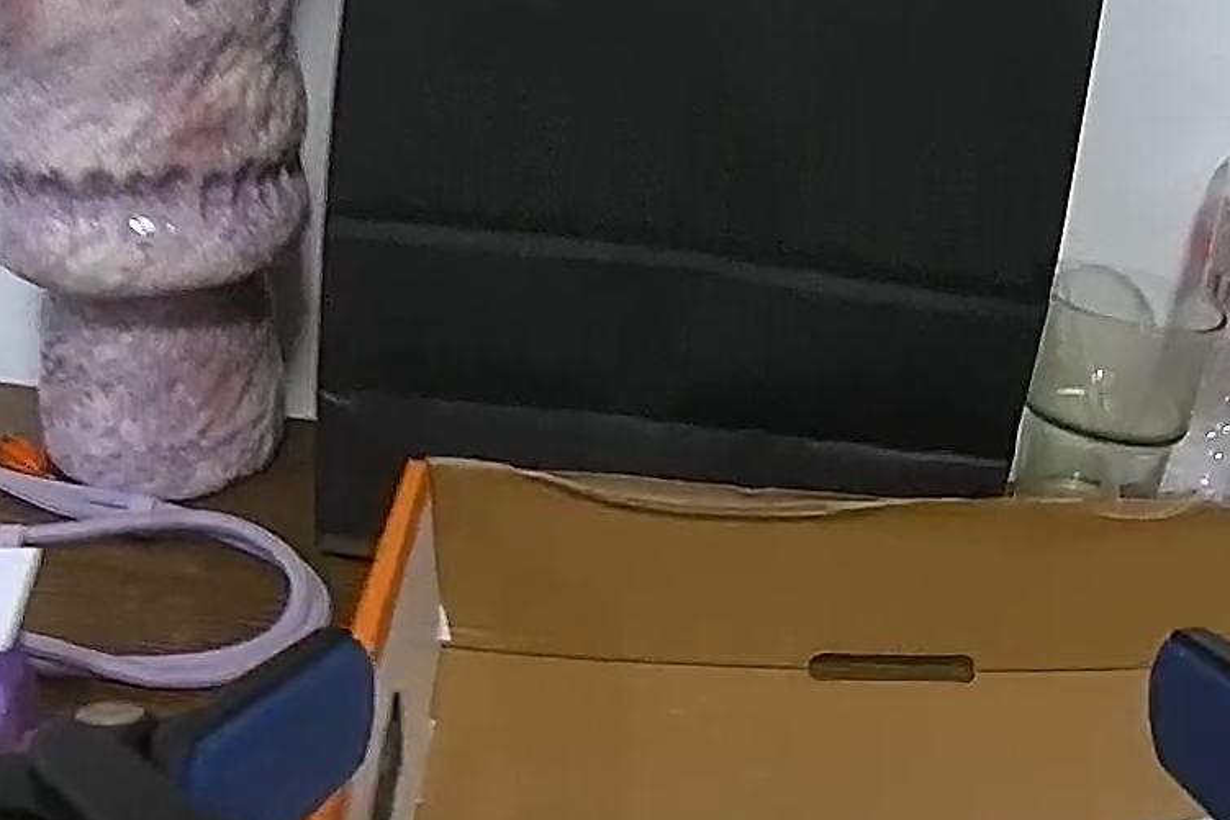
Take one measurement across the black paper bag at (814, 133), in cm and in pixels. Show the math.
Actual size ≈ 25.2 cm
Edges: (337, 72), (1074, 167)
Size in pixels = √((1074 - 337)² + (167 - 72)²) = 743 px
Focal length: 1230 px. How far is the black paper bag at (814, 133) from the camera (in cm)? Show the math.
Distance = focal length · actual size / size in pixels = 1230 · 25.2 / 743 = 41.7 cm
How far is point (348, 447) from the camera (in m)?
0.428
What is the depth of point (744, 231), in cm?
41.9
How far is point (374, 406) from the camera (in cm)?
42.5
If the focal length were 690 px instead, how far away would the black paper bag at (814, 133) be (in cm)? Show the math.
Distance = focal length · actual size / size in pixels = 690 · 25.2 / 743 = 23.4 cm
